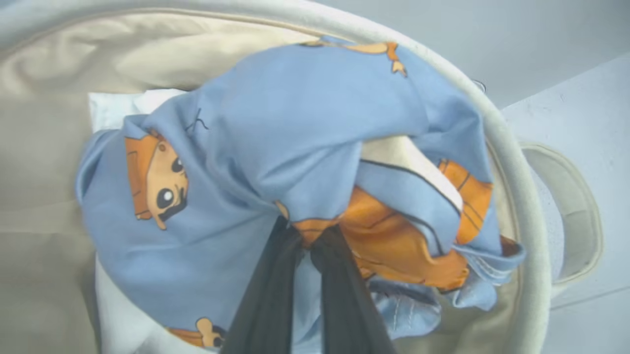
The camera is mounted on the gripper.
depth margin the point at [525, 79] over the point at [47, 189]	75 millimetres
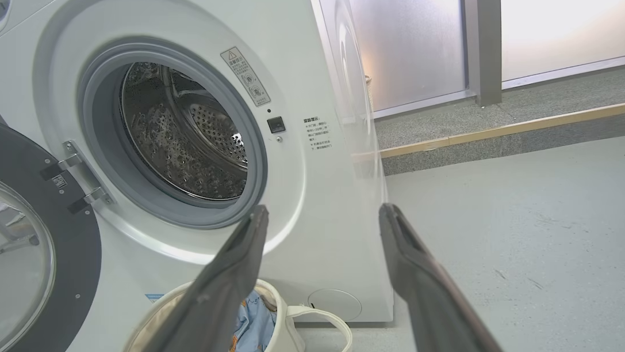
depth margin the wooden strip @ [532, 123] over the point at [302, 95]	558 millimetres
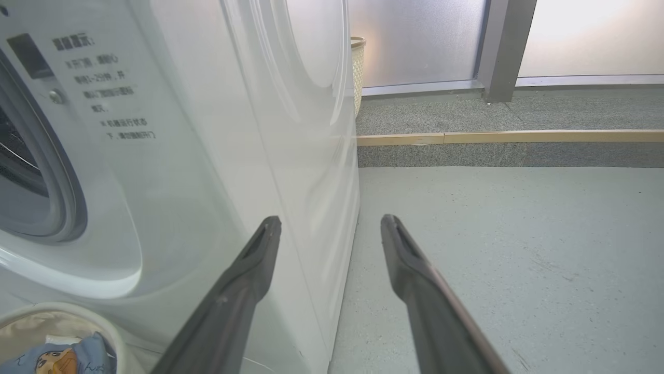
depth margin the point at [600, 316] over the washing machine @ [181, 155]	289 millimetres
